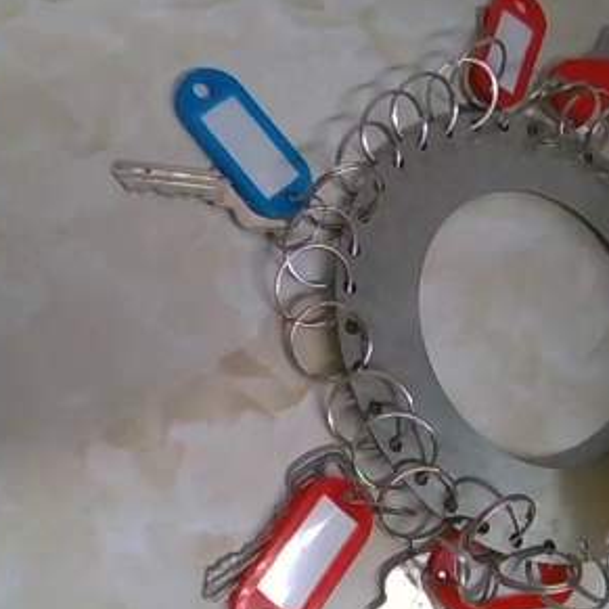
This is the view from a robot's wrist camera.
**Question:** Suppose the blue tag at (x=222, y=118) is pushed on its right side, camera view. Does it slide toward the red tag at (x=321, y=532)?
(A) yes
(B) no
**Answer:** (B)

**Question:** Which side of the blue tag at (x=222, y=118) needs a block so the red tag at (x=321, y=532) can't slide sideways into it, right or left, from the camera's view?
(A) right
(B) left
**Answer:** (A)

